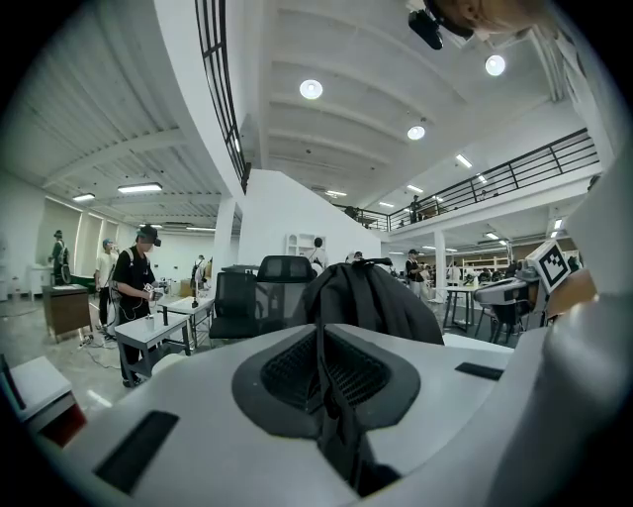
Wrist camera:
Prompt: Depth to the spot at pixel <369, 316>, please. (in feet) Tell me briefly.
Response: 0.7 feet from the camera.

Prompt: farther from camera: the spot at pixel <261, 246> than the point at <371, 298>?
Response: yes

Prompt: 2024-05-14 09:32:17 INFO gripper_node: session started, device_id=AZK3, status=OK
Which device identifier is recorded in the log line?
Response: The recorded device identifier is AZK3.

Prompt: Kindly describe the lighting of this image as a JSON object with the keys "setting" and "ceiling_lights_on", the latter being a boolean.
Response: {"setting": "indoor", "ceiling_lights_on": true}

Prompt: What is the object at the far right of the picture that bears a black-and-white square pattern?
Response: A fiducial marker

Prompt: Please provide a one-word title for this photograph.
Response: Workshop

